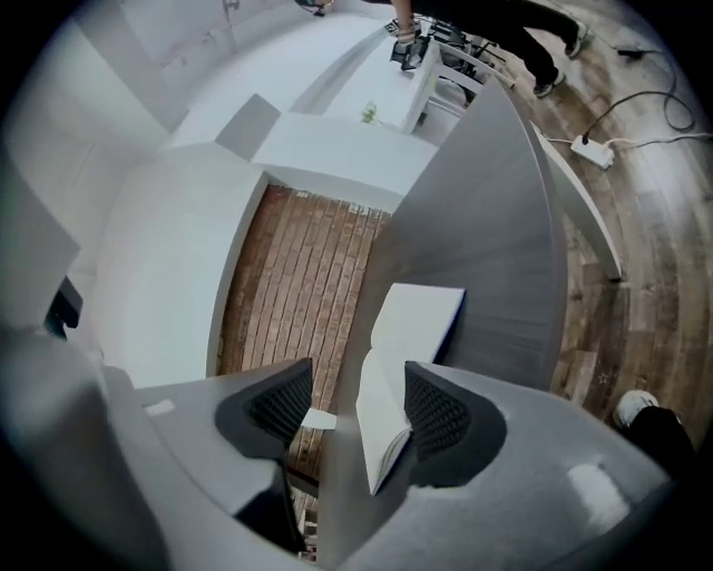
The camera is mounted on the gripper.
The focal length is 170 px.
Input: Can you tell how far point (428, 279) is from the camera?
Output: 212 mm
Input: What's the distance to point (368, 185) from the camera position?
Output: 709 mm
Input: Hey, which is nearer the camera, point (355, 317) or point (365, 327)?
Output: point (365, 327)
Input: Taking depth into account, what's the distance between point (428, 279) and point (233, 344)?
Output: 992 mm
